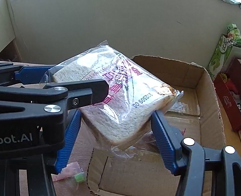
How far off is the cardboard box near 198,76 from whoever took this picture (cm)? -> It's about 28.8 cm away.
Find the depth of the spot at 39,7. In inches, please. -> It's 21.8 in away.
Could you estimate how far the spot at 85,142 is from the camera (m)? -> It's about 0.238 m away.
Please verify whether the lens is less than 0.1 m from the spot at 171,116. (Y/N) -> N
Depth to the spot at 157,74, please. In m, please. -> 0.315 m or so.
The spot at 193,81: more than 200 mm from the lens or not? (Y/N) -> Y
